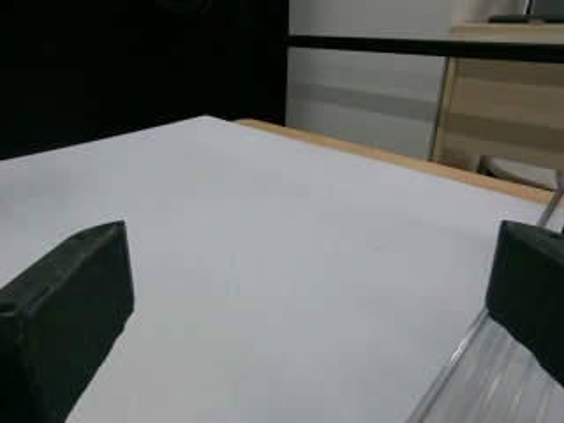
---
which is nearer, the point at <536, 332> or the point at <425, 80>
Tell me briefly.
Should be the point at <536, 332>.
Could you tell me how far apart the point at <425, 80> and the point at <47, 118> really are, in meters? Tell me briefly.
Roughly 1.301 metres.
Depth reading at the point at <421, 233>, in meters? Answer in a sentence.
That's 0.329 metres.
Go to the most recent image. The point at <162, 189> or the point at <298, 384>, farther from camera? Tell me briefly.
Farther: the point at <162, 189>
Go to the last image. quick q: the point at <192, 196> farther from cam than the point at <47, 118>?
no
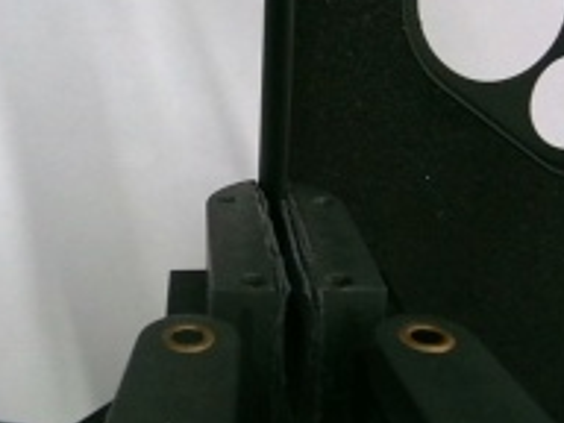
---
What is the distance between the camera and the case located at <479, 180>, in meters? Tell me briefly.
Looks like 0.102 metres.
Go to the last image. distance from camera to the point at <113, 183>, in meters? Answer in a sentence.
I'd say 0.185 metres.
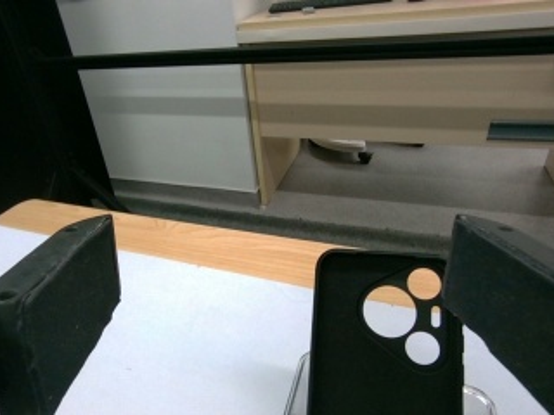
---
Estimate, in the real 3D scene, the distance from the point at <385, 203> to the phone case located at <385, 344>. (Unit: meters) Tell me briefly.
Best guess: 1.467 metres.
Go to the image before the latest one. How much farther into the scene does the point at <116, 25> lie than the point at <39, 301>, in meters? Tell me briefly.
Approximately 0.051 metres.
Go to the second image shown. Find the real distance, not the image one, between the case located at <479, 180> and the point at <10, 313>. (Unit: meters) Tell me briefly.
Straight line: 0.116 metres.
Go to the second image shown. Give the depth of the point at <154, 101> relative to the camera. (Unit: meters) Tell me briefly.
0.204 metres or so.
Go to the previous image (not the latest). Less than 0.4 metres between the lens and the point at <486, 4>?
yes
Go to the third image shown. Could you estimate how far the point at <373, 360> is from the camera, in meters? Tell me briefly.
About 0.213 metres from the camera.
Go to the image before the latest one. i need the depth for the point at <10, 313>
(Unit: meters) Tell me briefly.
Roughly 0.155 metres from the viewpoint.
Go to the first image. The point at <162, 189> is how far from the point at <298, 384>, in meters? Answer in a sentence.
My estimate is 0.281 metres.
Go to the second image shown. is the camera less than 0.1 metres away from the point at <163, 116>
no
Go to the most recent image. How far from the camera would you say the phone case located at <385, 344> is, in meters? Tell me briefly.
Roughly 0.215 metres.
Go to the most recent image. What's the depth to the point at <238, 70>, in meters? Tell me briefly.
1.354 metres.
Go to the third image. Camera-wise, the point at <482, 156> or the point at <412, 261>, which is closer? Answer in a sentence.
Pretty sure it's the point at <412, 261>.
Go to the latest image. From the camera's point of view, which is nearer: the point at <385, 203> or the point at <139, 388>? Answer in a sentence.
The point at <139, 388> is closer to the camera.
